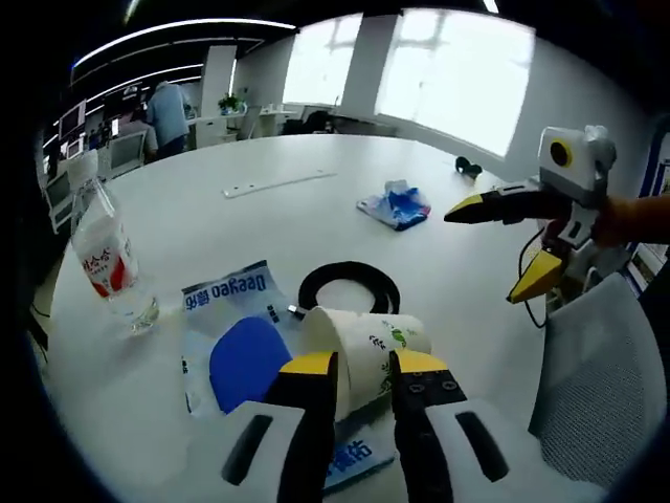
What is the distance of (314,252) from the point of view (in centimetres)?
29.0

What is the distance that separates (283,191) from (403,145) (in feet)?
3.827

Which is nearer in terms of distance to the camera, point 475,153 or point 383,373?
point 383,373

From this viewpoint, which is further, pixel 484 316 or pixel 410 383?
pixel 484 316

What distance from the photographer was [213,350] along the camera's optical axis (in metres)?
0.148

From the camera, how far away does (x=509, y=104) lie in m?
1.417

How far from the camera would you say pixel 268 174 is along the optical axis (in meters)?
0.485

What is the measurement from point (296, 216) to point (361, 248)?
0.412 ft

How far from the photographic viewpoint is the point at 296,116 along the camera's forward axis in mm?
2733

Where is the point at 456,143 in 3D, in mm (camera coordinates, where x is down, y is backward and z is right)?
(-1235, -1981, 1080)

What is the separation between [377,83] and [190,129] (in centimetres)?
256.9

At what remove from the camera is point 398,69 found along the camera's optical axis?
201.5 cm

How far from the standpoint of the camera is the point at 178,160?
53.7 cm

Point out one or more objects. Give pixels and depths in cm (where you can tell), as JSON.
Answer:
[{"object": "grey chair", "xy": [592, 377]}, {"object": "paper cup", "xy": [361, 341], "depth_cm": 11.6}]

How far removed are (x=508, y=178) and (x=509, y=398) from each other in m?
2.290

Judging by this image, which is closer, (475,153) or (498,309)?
(498,309)

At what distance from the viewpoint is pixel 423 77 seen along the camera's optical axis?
6.183 feet

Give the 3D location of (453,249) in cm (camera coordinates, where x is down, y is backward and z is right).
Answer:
(-1.4, -36.6, 17.2)
